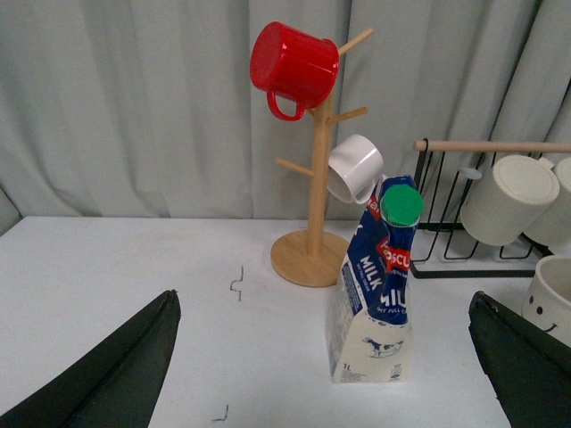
Question: Side of the milk located at (379, 294) with respect to the end effector: left or right?
Answer: The milk located at (379, 294)? right.

Question: Figure out whether the cup located at (553, 300) lies left or right of the hand.
Answer: It's right for the cup located at (553, 300).

Question: Looking at the wrist camera feed, what's the up/down separation between the milk located at (379, 294) and the gripper's pointing line (centimetres)?
Answer: A correction of 12.5 centimeters down.

Question: After going 10 centimeters forward, am I still short of the cup located at (553, 300)? Reply YES or NO.
Answer: YES

Question: Quick check: fingertips to the milk located at (379, 294), along the approach axis, how far (centimetres)?
Answer: Estimated 13.9 centimeters.

